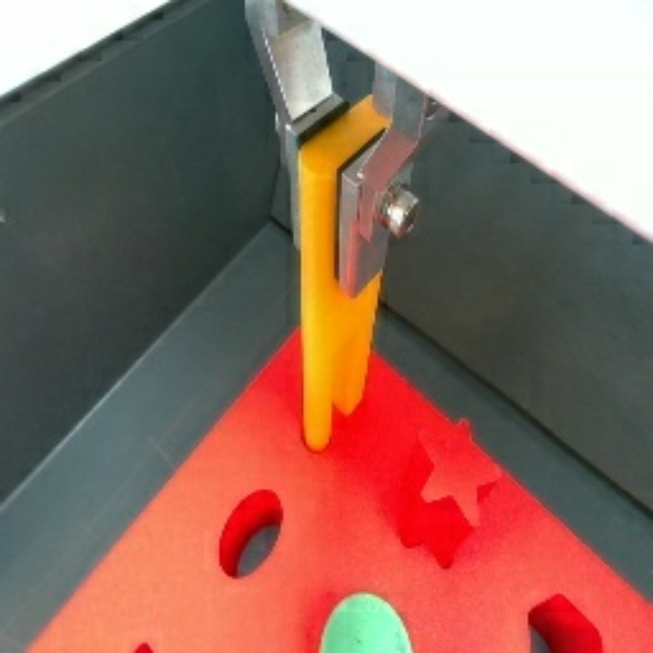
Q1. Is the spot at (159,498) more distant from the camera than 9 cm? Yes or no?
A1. yes

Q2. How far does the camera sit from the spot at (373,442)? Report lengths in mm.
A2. The depth is 223 mm.

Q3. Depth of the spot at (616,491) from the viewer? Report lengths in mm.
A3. I'd say 262 mm.

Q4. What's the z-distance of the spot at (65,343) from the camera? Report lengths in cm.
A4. Maybe 26.1 cm.

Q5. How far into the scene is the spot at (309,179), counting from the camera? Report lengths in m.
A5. About 0.114 m from the camera.

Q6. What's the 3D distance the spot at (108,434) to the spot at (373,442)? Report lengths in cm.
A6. My estimate is 18.7 cm.

